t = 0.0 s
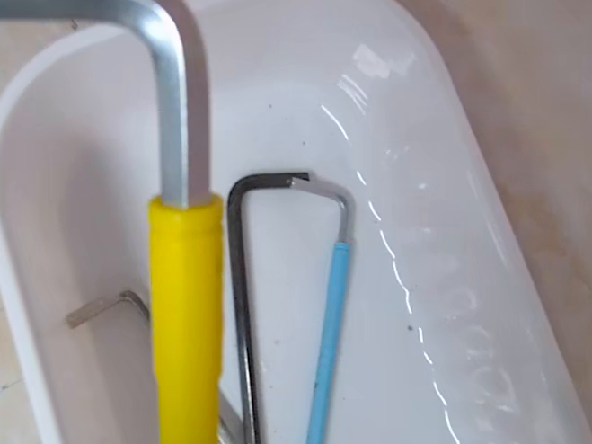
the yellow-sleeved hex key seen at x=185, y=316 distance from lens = 73 mm
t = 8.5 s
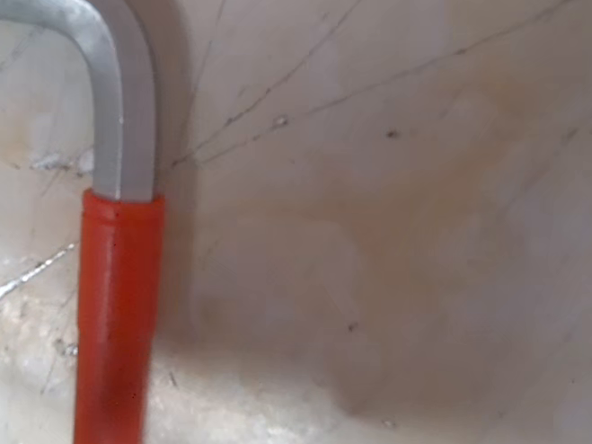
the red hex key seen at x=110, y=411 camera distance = 104 mm
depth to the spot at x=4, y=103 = 98 mm
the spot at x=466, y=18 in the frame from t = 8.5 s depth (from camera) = 106 mm
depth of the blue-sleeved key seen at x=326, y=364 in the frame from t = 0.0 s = 261 mm
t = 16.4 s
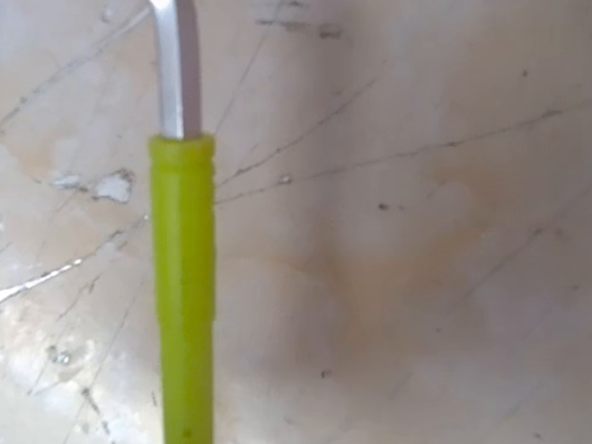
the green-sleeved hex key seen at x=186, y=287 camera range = 75 mm
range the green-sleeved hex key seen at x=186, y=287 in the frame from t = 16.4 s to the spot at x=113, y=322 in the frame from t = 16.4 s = 48 mm
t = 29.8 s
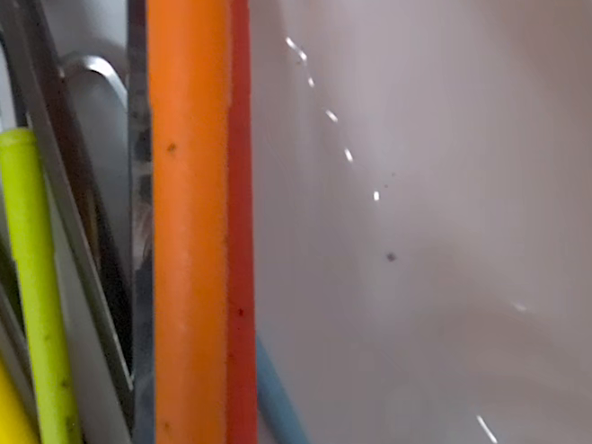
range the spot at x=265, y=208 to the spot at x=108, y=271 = 37 mm
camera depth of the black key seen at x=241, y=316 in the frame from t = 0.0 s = 255 mm
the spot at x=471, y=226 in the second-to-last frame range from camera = 122 mm
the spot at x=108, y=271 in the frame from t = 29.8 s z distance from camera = 117 mm
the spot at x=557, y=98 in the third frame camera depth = 119 mm
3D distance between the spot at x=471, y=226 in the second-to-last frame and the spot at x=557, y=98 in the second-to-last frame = 25 mm
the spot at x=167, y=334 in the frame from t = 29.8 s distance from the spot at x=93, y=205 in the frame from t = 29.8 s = 45 mm
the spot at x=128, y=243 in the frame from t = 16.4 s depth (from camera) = 113 mm
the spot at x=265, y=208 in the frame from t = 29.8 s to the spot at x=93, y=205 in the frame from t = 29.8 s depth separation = 22 mm
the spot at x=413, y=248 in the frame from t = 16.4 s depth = 121 mm
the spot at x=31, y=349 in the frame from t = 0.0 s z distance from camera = 170 mm
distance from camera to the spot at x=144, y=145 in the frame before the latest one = 110 mm
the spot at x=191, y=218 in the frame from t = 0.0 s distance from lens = 71 mm
